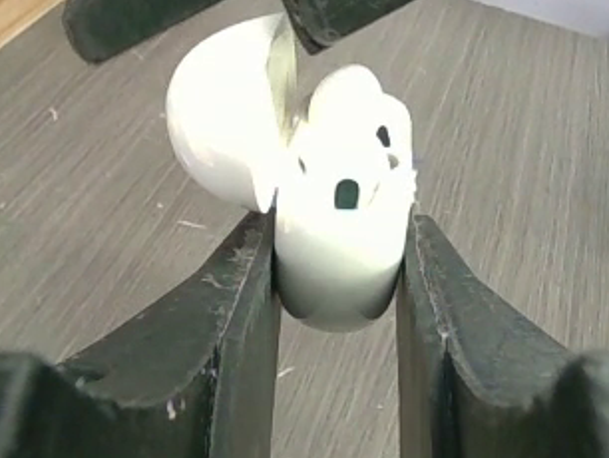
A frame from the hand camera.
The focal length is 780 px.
pixel <492, 423> depth estimate:
5.0 cm
pixel <158, 16> camera distance:
17.6 cm
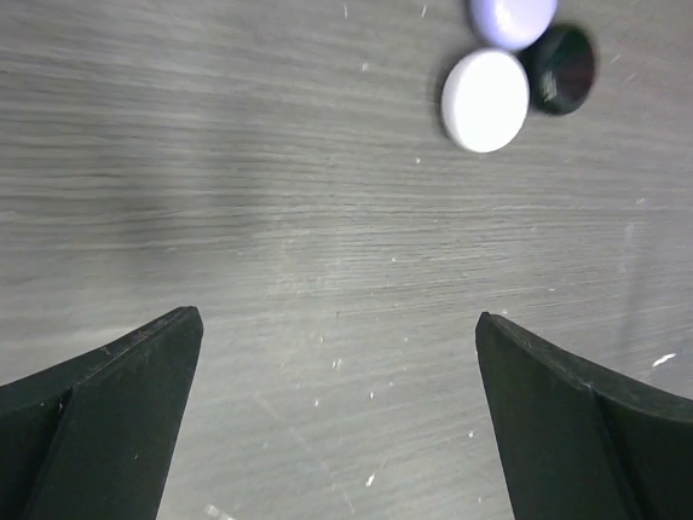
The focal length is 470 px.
pixel <94, 96> depth estimate:
17.1 cm
pixel <625, 180> camera distance:
33.4 cm
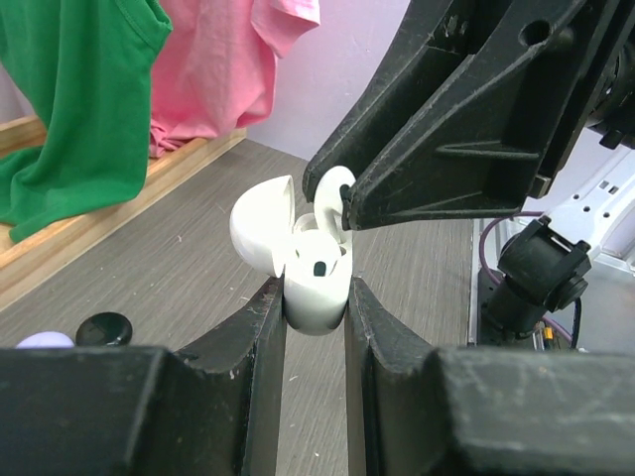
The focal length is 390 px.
pixel <404, 353> depth estimate:
7.6 cm
pixel <573, 213> camera distance:
41.1 cm
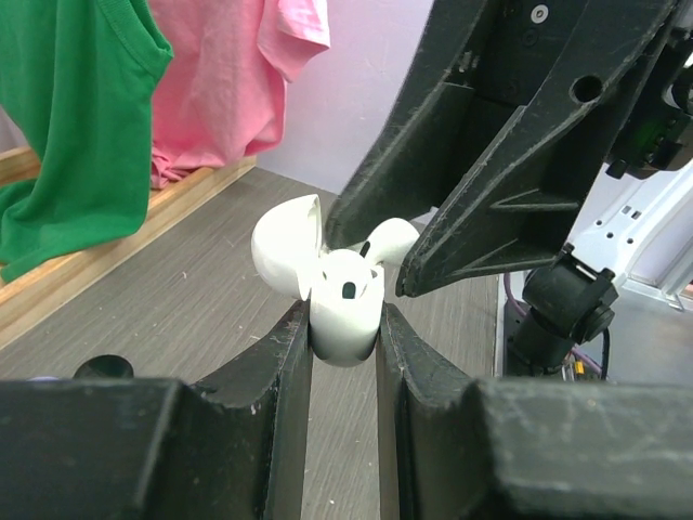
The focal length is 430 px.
pixel <107, 333> depth estimate:
43.6 cm
pixel <115, 221> camera distance:
47.9 cm
